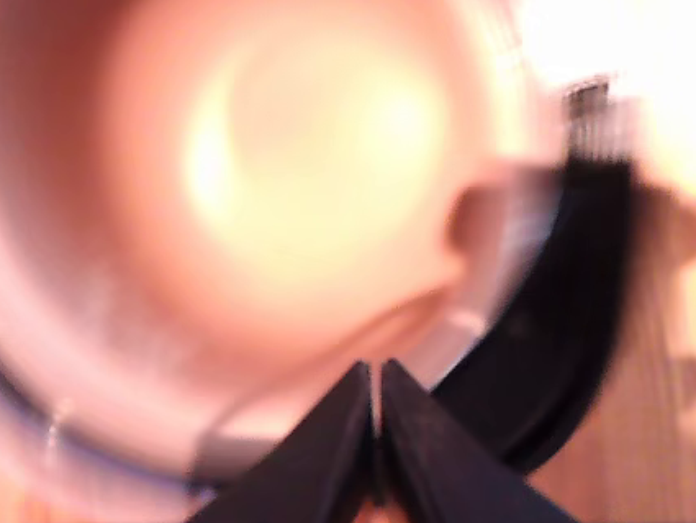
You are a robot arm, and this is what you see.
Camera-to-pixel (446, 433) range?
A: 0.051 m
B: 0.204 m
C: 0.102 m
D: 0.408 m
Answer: C
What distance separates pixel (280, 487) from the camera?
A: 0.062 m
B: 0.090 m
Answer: B
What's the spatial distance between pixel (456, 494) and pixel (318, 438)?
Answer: 0.022 m.
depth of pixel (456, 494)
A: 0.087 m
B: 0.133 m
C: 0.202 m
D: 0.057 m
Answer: A
